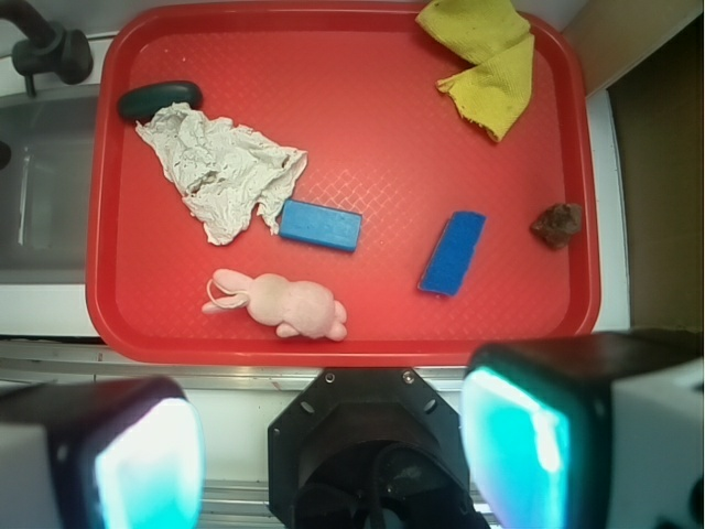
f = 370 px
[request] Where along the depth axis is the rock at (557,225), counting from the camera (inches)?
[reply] Approximately 10.8 inches.
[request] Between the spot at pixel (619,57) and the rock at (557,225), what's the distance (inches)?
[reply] Somewhere around 5.5 inches.
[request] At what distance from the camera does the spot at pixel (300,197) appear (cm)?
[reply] That's 29.6 centimeters.
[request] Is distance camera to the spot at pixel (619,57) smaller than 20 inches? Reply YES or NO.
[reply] YES
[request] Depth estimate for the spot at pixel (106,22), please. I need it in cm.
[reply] Depth: 29.8 centimeters.
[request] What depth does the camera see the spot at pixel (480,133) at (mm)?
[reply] About 302 millimeters from the camera.
